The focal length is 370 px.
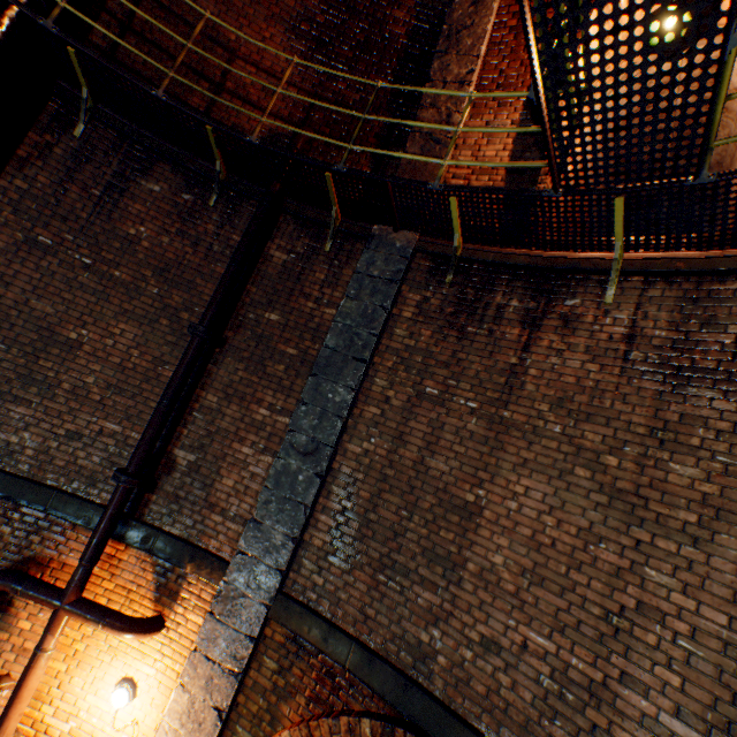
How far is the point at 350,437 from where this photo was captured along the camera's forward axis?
4738mm

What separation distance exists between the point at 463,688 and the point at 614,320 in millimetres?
3964

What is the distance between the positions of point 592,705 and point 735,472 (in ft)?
7.22

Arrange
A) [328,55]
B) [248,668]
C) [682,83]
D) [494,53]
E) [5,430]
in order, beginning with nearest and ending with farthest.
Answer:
[682,83] < [248,668] < [5,430] < [494,53] < [328,55]

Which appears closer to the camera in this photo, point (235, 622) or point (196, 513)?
point (235, 622)

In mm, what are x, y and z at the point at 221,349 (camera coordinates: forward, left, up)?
(5215, 2078, 269)

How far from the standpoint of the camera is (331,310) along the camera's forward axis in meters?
5.27

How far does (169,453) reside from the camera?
4.94 meters

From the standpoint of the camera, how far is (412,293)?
510cm

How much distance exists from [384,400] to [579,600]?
2.79m

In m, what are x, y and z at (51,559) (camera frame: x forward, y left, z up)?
(4.62, 3.98, -2.39)

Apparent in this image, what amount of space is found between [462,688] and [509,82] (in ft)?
24.1

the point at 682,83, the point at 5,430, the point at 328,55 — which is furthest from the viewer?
the point at 328,55

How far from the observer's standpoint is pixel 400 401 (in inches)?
185

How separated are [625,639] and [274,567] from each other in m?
3.46

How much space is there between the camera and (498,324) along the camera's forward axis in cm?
456

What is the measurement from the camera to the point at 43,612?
14.9ft

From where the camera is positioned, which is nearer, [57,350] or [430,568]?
[430,568]

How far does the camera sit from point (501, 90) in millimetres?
5242

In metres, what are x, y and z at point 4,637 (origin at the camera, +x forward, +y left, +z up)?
(4.44, 4.39, -3.24)

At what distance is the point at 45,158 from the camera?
4922 millimetres

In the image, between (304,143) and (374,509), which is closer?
(374,509)

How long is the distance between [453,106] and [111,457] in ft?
22.2
